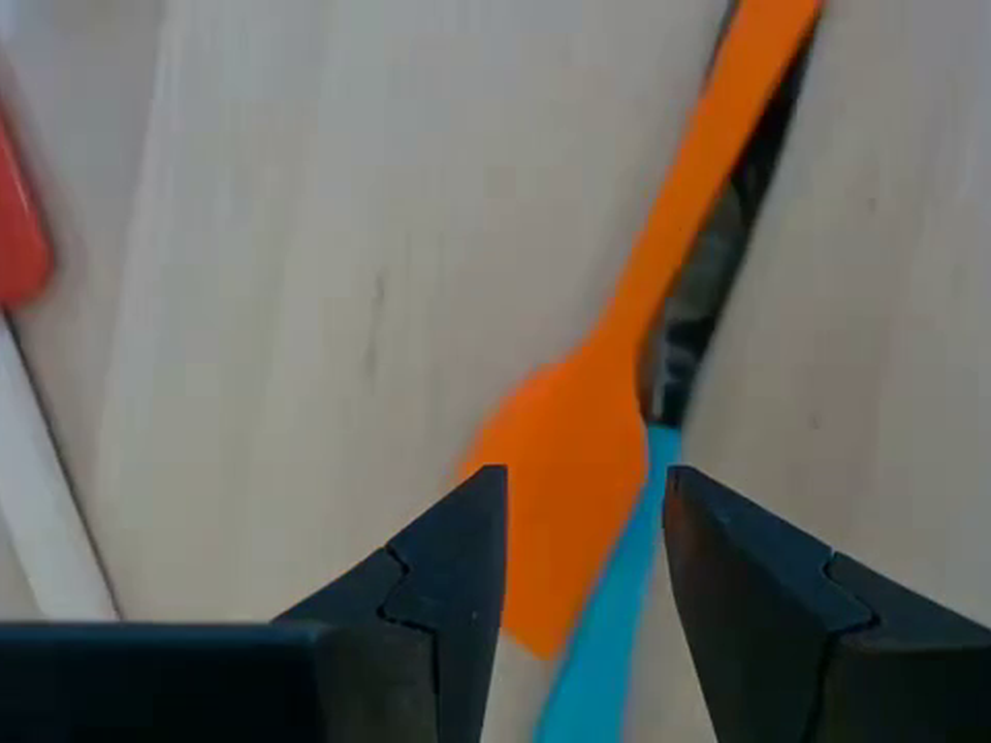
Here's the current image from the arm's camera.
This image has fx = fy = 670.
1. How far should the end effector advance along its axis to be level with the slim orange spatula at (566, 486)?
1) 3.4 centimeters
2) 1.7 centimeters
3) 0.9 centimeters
1) 3.4 centimeters
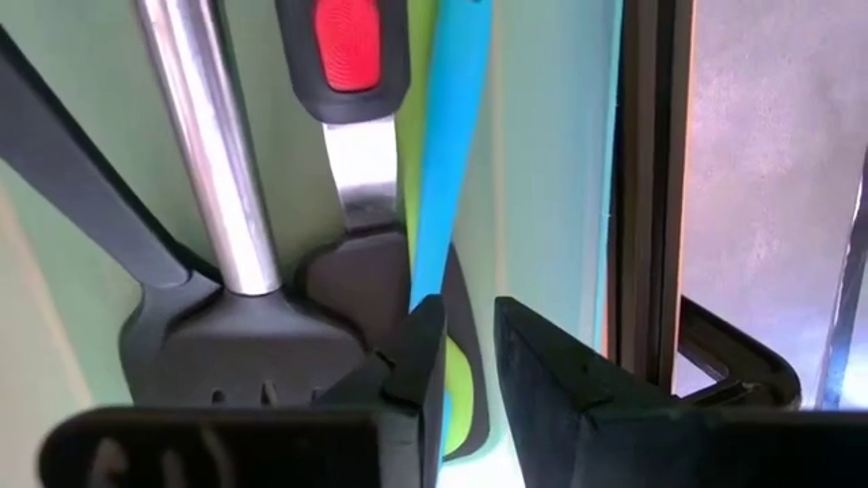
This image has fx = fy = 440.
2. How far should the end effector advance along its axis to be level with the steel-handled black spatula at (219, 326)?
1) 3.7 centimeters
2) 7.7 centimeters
1) 3.7 centimeters
